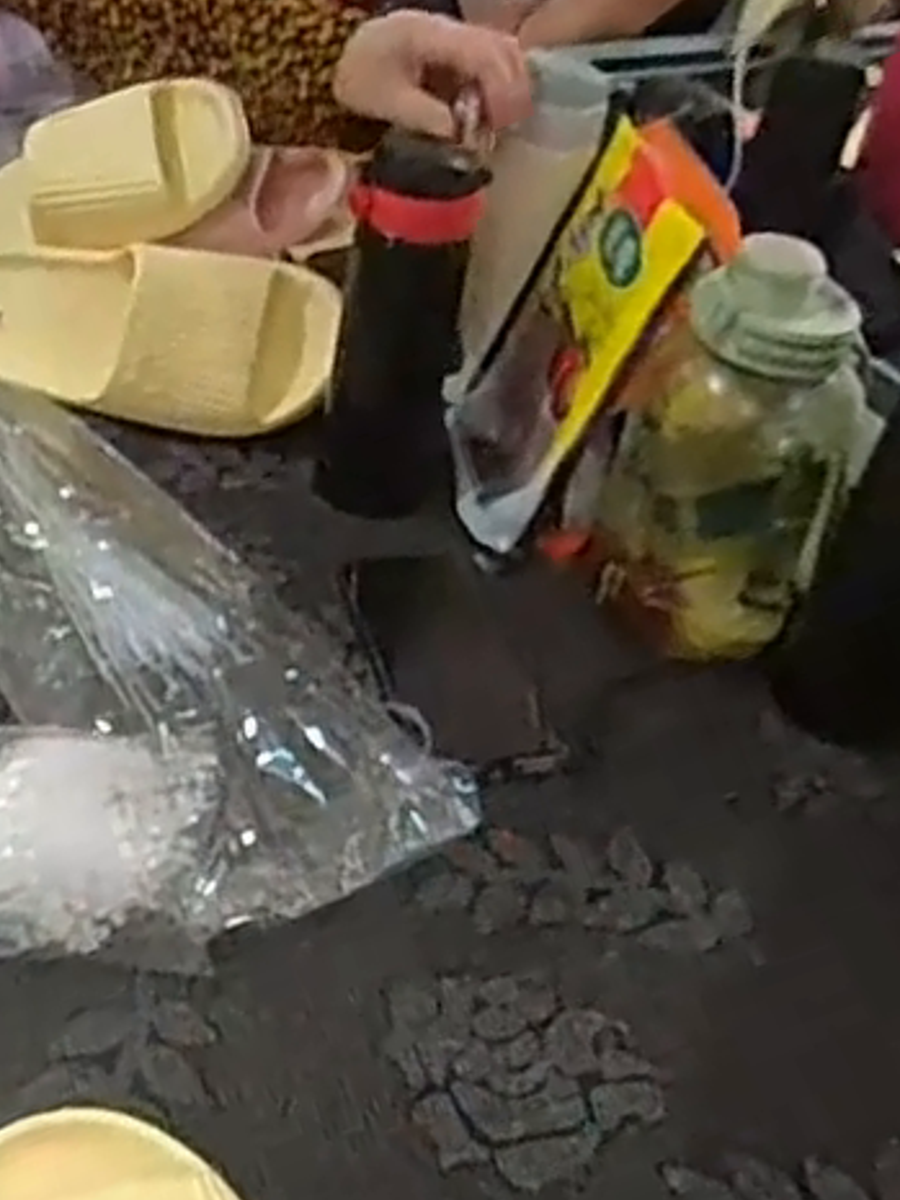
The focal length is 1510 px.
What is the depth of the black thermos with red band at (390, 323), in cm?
84.1
